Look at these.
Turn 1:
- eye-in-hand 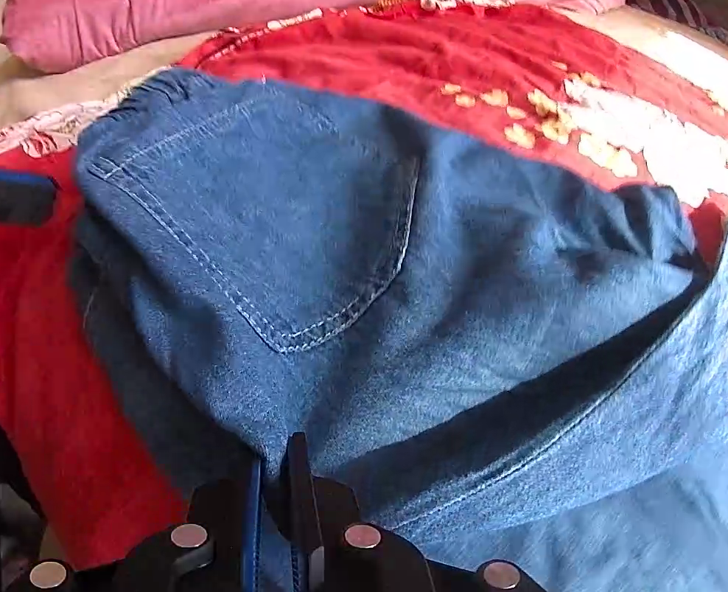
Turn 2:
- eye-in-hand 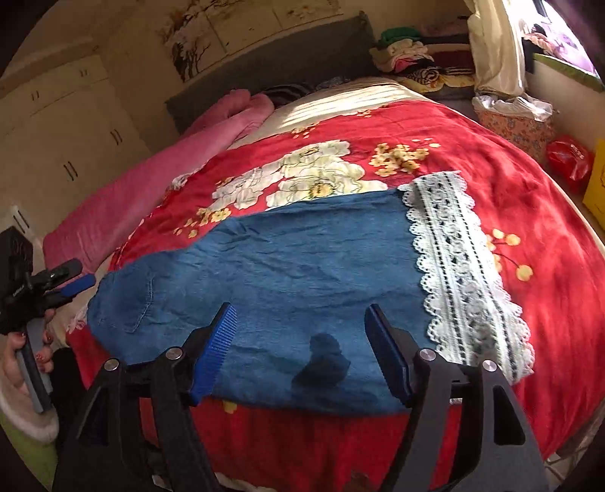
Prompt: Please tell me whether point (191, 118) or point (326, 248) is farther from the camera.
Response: Point (191, 118)

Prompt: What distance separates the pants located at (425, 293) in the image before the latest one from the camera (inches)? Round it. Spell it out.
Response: Six inches

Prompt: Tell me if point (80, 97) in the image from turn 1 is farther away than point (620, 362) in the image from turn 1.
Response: Yep

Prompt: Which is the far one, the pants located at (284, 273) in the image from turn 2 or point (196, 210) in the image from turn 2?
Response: Point (196, 210) in the image from turn 2

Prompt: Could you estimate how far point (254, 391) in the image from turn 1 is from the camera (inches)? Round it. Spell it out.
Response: Five inches

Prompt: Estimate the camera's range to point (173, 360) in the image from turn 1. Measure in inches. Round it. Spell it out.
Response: Five inches

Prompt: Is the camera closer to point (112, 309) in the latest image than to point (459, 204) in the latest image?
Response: Nope

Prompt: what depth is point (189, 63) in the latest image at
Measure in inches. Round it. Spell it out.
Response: Sixty-five inches

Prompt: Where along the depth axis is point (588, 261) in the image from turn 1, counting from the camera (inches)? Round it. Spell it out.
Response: Six inches

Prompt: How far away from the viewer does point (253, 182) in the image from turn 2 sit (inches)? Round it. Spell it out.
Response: Seventeen inches

